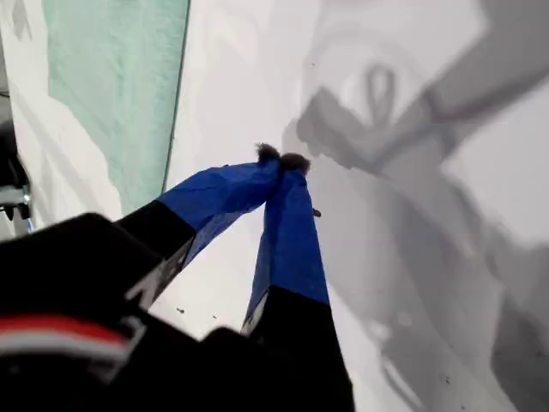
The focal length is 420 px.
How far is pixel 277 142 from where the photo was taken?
0.664ft

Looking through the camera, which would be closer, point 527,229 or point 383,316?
point 527,229

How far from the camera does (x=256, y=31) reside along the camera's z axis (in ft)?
0.63

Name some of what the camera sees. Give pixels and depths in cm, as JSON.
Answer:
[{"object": "shirt", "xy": [121, 86], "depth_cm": 29.4}]

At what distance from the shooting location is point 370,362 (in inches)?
7.72

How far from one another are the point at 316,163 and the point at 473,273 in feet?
0.25

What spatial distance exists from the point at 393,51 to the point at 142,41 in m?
0.17

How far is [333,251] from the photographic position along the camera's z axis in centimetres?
19.4

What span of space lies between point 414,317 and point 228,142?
0.424 ft

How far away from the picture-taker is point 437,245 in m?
0.15

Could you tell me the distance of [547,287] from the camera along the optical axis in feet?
0.43

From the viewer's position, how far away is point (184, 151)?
0.27m

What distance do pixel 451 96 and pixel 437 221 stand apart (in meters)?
0.04

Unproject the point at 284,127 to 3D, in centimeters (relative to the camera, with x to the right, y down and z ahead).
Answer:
(0.6, -3.7, 19.6)

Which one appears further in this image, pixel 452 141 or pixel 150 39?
pixel 150 39

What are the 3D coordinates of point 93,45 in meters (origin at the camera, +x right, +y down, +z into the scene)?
(-0.131, -0.117, 0.310)

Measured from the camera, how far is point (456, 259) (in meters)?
0.15
